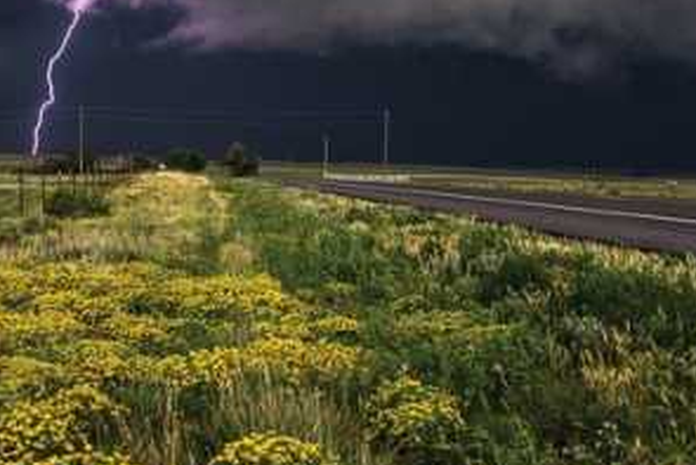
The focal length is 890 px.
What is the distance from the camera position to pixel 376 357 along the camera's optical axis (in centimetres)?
760

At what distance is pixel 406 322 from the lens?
9.08 metres

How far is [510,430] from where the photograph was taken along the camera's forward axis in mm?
5964

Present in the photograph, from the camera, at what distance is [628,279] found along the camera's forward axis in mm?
10773

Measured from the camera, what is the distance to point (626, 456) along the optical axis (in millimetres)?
5278

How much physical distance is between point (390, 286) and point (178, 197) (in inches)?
1247

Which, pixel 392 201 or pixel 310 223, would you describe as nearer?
pixel 310 223

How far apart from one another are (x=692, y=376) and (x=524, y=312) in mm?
3241

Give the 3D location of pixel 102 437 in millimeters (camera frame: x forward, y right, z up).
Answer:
(5404, -1504, -1258)

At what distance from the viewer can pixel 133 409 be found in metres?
5.99

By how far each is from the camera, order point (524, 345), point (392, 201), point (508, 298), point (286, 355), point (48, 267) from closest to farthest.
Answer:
point (286, 355) < point (524, 345) < point (508, 298) < point (48, 267) < point (392, 201)

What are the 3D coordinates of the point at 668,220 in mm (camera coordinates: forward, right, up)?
(24486, 8227, 345)

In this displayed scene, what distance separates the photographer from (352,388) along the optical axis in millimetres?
6744

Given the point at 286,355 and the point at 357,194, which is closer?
the point at 286,355

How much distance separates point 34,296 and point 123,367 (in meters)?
4.75

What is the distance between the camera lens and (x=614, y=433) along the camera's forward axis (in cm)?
530

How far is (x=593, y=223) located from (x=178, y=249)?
11.1 meters

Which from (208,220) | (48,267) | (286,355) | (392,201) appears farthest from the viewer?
(392,201)

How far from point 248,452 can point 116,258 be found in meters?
12.1

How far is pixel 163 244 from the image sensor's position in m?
18.8

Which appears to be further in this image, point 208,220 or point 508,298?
point 208,220

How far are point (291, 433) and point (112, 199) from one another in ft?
121

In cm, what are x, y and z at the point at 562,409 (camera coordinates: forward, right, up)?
(630, 141, -118)
